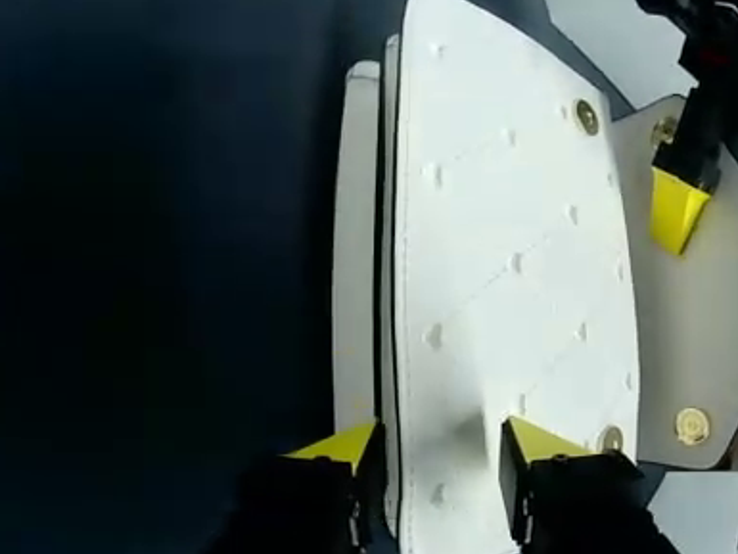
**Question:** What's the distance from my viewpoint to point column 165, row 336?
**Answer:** 0.113 m

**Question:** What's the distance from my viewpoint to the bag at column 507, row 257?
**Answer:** 0.127 m

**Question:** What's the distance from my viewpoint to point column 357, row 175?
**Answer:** 0.146 m

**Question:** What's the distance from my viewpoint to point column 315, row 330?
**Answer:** 0.145 m

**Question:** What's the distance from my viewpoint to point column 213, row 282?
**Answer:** 0.124 m

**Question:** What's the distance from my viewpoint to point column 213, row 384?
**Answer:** 0.120 m

